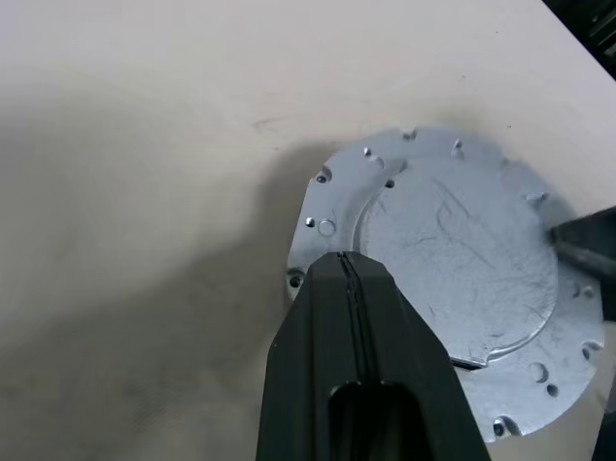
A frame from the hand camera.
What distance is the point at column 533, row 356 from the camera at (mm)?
104 mm.
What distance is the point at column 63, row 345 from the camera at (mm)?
93 mm.
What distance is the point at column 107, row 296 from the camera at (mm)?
102 mm.
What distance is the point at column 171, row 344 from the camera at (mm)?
104 mm.
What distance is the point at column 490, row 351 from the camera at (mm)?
101 mm.
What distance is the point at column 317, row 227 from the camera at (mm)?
110 mm.
